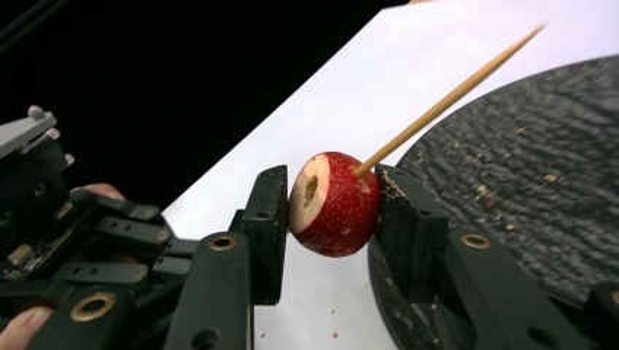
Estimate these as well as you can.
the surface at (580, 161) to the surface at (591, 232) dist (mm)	42
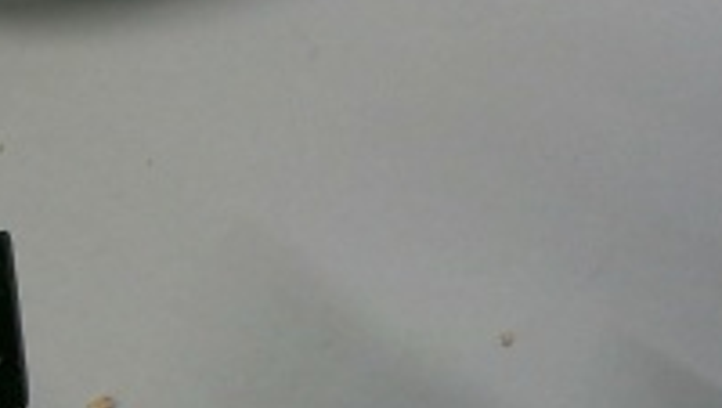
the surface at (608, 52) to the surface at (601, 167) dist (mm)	29
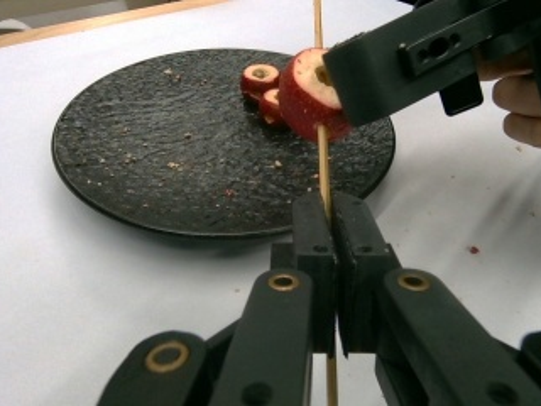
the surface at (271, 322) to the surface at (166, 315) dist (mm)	117
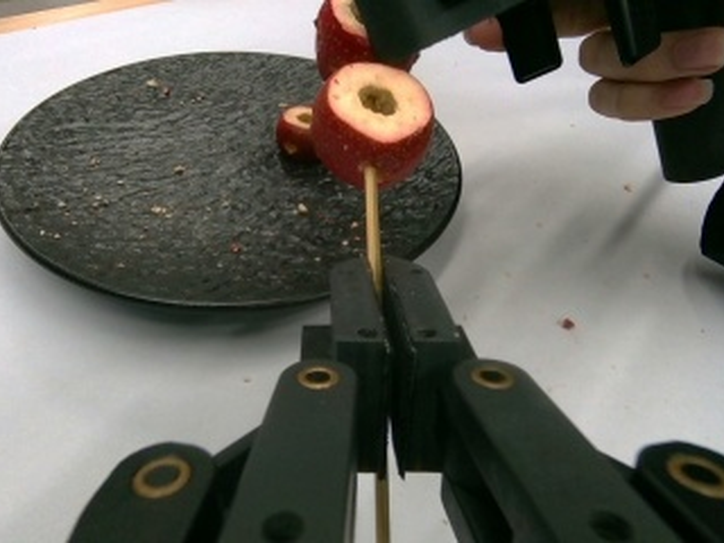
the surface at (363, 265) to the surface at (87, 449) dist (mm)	108
